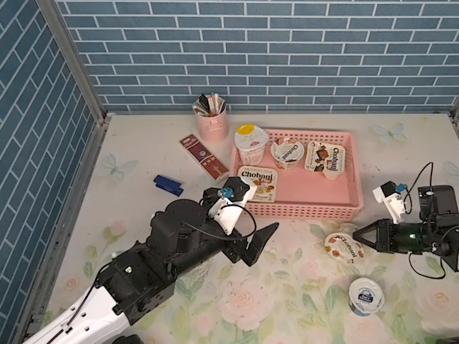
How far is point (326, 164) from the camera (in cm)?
104.9
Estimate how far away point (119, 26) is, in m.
1.025
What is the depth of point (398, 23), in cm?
102.0
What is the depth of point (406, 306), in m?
0.851
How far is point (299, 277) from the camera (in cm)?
89.3
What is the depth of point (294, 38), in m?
1.056
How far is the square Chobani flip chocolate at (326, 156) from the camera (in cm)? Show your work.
Edge pixels: (305, 156), (347, 156)
True size ≈ 11.7 cm
Apparent size = 347 - 305 = 42 px
Focal length ≈ 380 px
Distance = focal length * true size / apparent size = 380 * 11.7 / 42 = 105.9 cm
